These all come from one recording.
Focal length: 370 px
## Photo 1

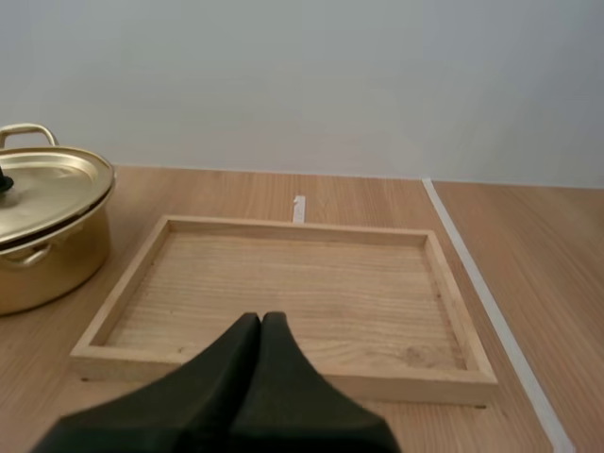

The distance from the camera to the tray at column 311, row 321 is 27.1cm.
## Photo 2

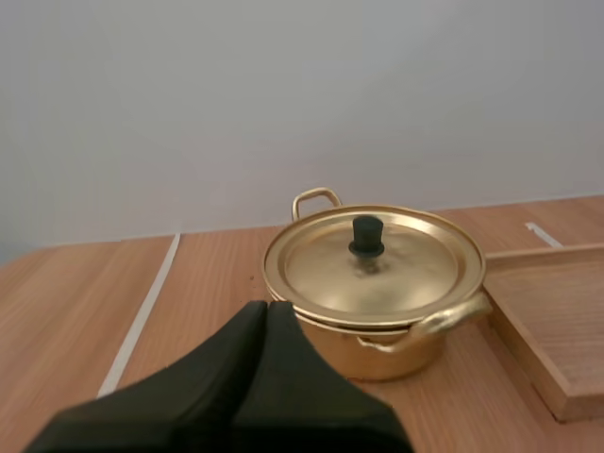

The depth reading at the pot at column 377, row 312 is 23.0cm.
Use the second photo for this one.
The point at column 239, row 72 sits 40.5cm from the camera.
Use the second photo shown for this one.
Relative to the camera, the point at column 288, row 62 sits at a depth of 40.4cm.
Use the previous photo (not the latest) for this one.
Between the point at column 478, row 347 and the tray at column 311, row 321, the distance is 11.4cm.
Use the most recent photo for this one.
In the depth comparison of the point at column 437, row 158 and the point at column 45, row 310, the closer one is the point at column 45, row 310.
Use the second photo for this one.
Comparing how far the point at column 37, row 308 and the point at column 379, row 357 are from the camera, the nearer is the point at column 379, row 357.
